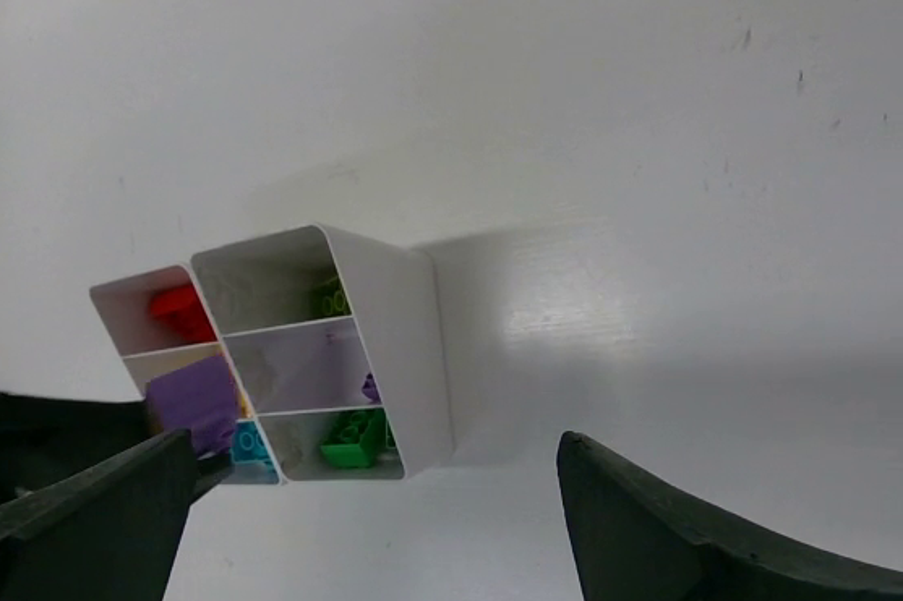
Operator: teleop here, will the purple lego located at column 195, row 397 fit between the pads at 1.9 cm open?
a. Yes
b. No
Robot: b
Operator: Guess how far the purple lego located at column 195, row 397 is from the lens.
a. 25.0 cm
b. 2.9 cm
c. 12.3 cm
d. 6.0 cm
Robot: a
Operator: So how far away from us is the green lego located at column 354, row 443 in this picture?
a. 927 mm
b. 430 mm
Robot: b
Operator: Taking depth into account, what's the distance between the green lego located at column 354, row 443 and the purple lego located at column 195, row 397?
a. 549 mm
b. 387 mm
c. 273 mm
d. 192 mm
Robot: d
